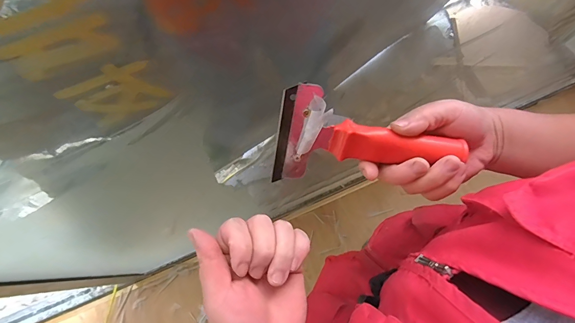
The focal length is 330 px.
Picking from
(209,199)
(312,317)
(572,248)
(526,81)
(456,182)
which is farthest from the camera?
(526,81)

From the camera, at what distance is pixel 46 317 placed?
1176 millimetres

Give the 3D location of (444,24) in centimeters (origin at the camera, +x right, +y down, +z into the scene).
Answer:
(71.6, -62.7, 150.1)

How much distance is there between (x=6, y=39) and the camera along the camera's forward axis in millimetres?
230

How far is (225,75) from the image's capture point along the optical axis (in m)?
0.909

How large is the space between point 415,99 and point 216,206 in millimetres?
870

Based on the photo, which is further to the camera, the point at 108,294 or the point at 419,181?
the point at 108,294

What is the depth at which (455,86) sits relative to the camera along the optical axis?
137.1 centimetres

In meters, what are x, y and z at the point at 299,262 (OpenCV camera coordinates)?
(0.009, 0.081, 0.262)

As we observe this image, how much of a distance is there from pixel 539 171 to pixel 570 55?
4.984ft

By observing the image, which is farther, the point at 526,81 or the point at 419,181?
the point at 526,81

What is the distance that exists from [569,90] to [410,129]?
1542 mm

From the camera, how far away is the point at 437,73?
1389 millimetres

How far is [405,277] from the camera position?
0.902 ft

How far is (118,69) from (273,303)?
24.3 cm

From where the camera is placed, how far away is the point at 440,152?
0.274m

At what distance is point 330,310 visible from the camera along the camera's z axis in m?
0.431

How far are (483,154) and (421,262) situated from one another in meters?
0.122

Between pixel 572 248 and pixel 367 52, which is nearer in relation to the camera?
pixel 572 248

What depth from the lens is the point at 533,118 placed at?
0.303 meters

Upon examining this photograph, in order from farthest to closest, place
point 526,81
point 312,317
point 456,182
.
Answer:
point 526,81 > point 312,317 > point 456,182

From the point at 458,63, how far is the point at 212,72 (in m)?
1.044

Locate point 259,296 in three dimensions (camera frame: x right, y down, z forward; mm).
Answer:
(-22, 104, 252)
